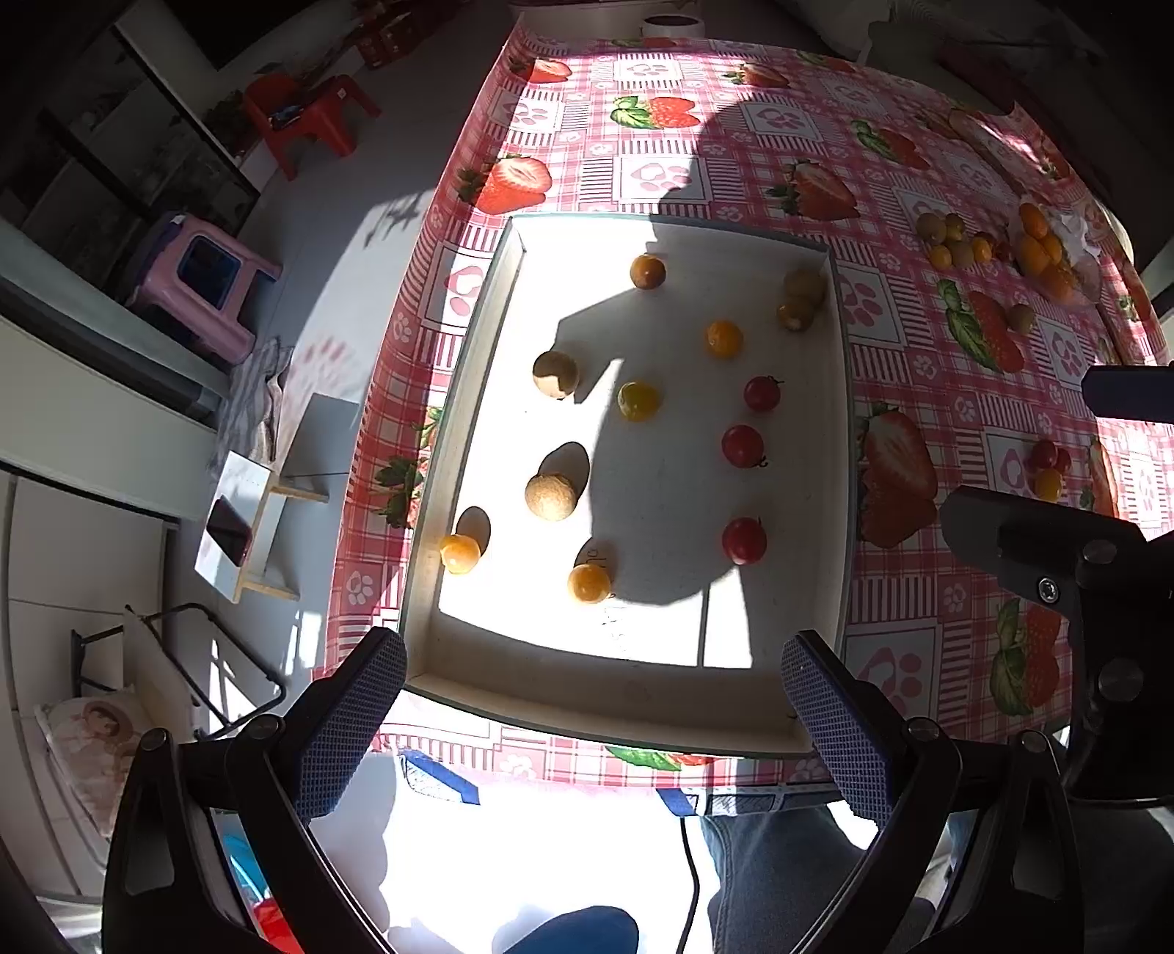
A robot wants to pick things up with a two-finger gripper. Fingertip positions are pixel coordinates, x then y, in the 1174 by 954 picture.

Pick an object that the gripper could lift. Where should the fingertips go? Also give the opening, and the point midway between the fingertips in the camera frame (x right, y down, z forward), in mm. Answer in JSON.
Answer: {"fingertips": [[520, 385], [598, 381]], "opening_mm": 44, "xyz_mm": [-18, -66, 248]}

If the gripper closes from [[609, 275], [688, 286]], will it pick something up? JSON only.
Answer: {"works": true}

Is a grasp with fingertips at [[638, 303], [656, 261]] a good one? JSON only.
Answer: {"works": true}

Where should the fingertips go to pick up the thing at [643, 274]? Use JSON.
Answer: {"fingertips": [[623, 273], [674, 288]]}

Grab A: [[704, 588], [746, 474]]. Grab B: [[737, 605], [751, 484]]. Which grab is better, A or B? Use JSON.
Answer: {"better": "B", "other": "slips"}

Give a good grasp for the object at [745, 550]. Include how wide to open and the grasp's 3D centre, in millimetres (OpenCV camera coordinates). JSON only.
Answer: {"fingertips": [[718, 506], [761, 580]], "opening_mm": 44, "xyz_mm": [75, 21, 219]}

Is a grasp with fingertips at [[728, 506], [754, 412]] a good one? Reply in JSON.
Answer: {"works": false, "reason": "blocked"}

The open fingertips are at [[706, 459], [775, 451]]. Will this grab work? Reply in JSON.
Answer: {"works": true}

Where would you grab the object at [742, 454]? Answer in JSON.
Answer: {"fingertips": [[704, 429], [780, 479]]}

